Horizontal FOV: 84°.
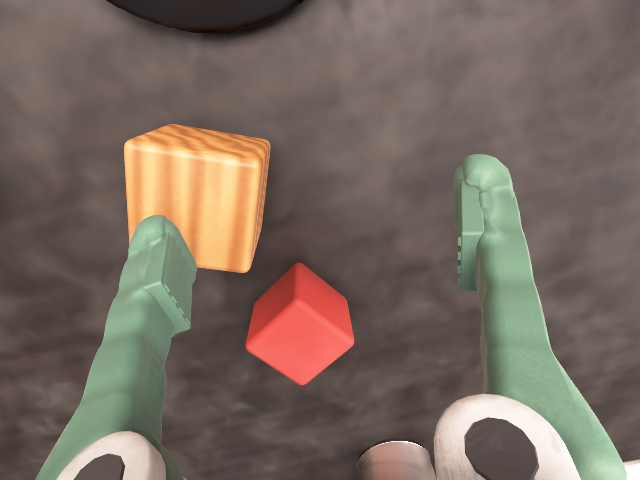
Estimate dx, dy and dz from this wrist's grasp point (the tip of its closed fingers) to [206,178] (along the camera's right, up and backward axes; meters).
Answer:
(-0.049, 0.020, -0.025)

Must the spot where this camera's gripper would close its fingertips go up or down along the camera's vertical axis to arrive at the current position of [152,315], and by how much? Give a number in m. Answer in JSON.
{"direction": "down", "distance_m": 0.030}

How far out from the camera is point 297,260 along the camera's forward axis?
24.8cm

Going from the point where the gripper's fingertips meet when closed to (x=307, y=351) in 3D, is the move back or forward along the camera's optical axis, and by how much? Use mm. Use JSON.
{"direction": "forward", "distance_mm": 83}

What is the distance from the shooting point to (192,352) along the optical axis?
279 millimetres

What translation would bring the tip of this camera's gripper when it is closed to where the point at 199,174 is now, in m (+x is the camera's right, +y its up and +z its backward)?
(-0.052, 0.021, -0.024)

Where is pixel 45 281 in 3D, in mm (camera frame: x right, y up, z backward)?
(-191, -29, -247)

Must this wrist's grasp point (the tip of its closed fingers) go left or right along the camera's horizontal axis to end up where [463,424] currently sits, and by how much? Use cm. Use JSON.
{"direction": "right", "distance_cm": 2.4}

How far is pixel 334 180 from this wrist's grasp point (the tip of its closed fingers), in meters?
0.095

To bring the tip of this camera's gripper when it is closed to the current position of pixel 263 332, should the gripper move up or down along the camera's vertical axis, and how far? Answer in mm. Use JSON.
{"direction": "down", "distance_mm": 63}

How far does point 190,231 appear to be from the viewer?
6.74 inches

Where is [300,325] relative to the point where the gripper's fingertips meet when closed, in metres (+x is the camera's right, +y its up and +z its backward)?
(-0.009, -0.059, -0.074)

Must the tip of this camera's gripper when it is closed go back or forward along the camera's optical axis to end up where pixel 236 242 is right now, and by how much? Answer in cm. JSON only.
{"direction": "forward", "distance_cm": 3.9}

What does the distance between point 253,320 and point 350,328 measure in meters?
0.064

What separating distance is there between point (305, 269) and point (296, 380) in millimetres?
72

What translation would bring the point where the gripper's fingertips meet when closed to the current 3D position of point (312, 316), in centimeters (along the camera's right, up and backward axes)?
(-0.2, -5.3, -7.2)

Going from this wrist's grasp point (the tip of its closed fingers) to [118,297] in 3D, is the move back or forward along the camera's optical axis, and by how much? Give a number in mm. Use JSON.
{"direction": "back", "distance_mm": 30}

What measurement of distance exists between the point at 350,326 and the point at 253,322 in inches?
2.49

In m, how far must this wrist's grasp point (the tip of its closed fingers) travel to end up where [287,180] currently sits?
0.095

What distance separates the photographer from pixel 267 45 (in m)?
0.192
